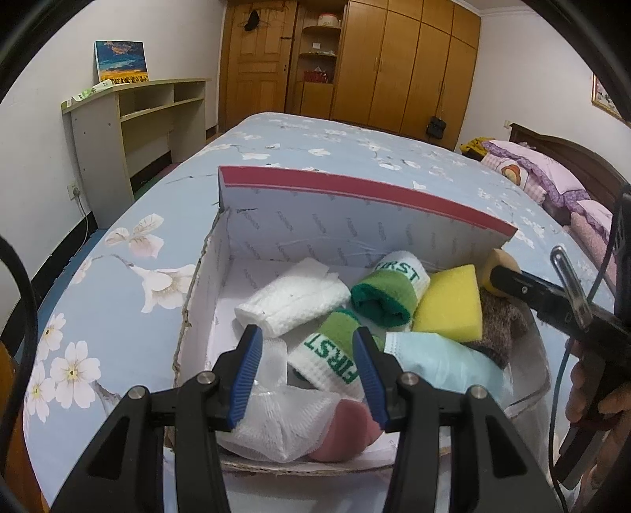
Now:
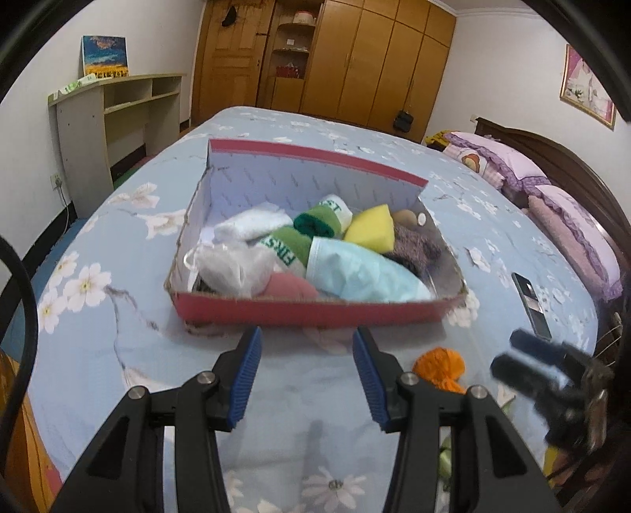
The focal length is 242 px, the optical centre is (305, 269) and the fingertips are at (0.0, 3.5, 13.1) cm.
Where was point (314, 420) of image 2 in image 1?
out of view
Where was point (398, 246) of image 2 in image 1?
[486, 329]
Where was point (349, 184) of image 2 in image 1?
[426, 233]
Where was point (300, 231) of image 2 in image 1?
[363, 313]
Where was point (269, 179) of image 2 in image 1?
[315, 225]
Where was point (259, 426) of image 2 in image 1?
out of view
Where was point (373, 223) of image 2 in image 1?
[458, 300]
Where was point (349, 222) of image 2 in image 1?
[424, 291]
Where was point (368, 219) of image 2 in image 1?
[451, 291]
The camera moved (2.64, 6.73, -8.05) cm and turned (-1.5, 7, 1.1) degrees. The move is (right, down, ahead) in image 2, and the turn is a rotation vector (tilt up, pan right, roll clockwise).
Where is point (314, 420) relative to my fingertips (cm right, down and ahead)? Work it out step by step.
Same point in image 1: out of view, so can't triangulate
Estimated depth: about 15.3 cm
Right of the camera: about 0.7 cm
Down from the camera: about 11.1 cm
Offset = (right, down, depth) - fingertips = (0.7, 11.1, 15.3) - (0.0, 3.5, 13.1) = (0.7, 7.6, 2.2) cm
Between the fingers? no
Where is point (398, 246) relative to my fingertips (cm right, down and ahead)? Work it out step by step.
Same point in image 1: (486, 329)
Lens distortion: too large to triangulate
Estimated depth: about 25.3 cm
Right of the camera: about 10.4 cm
Down from the camera: about -2.6 cm
Offset = (right, down, depth) - fingertips = (10.4, -2.6, 25.3) - (0.0, 3.5, 13.1) = (10.4, -6.1, 12.2) cm
Between the fingers? no
